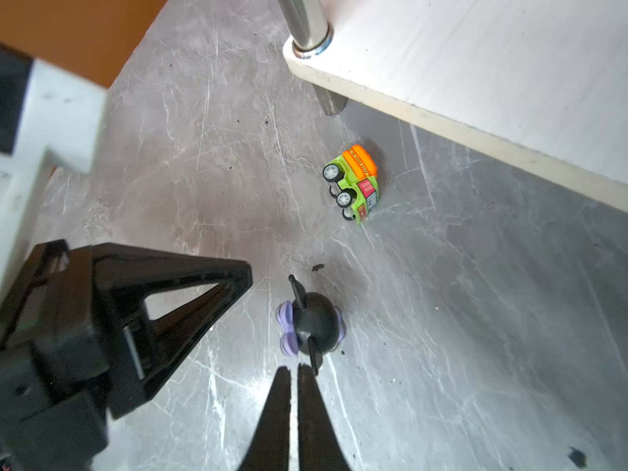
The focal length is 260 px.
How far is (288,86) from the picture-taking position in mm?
269

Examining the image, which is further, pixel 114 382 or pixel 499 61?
pixel 499 61

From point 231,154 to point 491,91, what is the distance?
0.222 m

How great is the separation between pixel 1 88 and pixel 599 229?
276 mm

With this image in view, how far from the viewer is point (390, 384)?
18.0 cm

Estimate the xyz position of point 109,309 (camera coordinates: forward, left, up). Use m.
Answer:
(0.101, 0.083, -0.028)

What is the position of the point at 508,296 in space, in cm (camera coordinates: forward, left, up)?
(17.2, -11.7, -3.5)

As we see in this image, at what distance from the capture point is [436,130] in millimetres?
152

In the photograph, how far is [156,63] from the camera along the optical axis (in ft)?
1.188

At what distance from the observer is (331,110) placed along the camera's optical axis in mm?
238

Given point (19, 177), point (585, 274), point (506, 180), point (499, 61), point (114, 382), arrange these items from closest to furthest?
point (19, 177)
point (114, 382)
point (499, 61)
point (585, 274)
point (506, 180)

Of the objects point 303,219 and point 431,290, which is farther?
point 303,219

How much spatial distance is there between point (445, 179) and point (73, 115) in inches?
8.30

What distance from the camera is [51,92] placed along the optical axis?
0.075m

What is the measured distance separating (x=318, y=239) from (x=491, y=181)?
0.413 feet

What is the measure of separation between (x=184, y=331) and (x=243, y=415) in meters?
0.104

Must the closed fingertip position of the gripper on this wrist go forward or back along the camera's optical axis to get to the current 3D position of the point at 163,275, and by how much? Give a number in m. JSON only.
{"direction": "forward", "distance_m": 0.023}

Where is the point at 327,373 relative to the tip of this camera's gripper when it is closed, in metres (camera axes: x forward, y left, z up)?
(0.098, -0.018, -0.045)

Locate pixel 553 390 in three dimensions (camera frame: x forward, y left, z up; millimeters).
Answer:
(157, -128, -78)

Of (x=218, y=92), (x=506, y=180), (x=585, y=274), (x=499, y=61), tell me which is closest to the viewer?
(x=499, y=61)

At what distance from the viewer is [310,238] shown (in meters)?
0.221

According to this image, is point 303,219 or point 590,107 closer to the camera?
point 590,107

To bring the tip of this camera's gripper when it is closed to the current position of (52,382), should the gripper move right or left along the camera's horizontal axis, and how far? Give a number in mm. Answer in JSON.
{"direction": "left", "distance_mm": 71}

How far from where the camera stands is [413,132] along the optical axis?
0.215 metres

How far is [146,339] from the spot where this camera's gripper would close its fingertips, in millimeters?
75

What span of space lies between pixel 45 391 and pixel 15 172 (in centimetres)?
6.3

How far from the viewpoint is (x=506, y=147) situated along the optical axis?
0.133 metres
